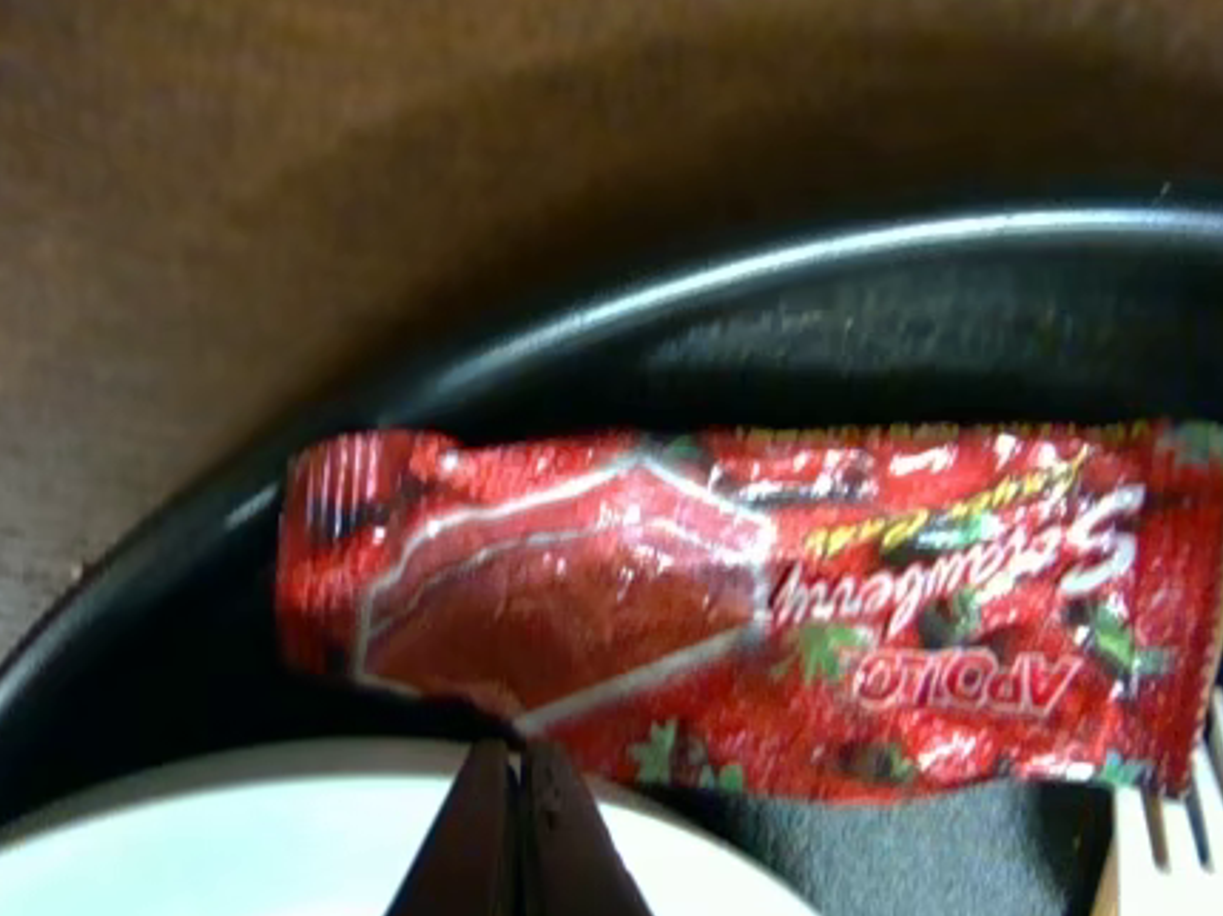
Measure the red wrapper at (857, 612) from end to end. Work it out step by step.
Physical size: about 13.0 cm
Endpoints: (280, 617), (1218, 610)
Apparent size = sqrt((1218 - 280)^2 + (617 - 610)^2) = 938 px
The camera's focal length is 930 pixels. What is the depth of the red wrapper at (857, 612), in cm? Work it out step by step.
Distance = focal length * physical size / apparent size = 930 * 13.0 / 938 = 12.9 cm
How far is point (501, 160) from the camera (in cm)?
12.5
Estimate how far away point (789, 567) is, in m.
0.128
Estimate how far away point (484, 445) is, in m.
0.119
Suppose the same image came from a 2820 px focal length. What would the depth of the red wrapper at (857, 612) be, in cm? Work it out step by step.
Distance = focal length * physical size / apparent size = 2820 * 13.0 / 938 = 39.1 cm
